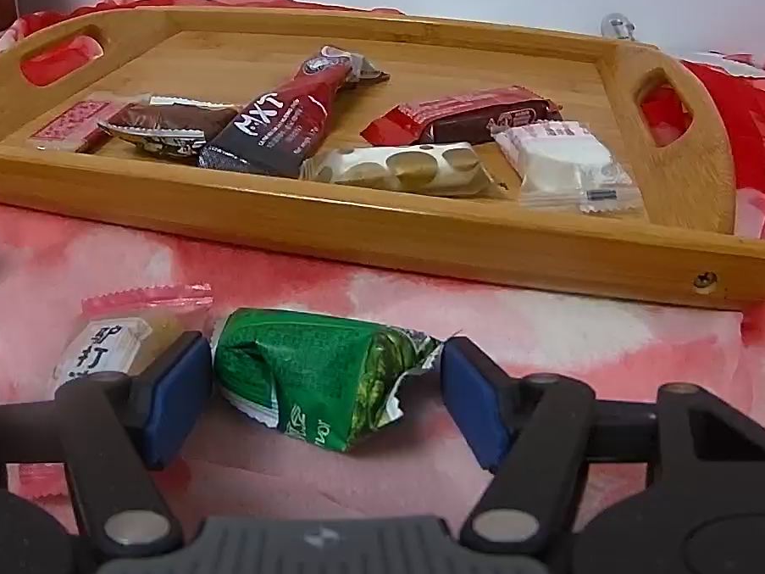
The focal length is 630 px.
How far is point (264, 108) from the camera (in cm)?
26.2
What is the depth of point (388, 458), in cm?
13.9
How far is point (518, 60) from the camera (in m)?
0.38
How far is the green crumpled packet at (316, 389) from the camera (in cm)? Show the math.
True size ≈ 2.8 cm
Edges: (305, 441), (332, 316)
Apparent size = √((332 − 305)² + (441 − 316)²) = 128 px
Depth = focal length × true size / apparent size = 630 × 2.8 / 128 = 13.8 cm
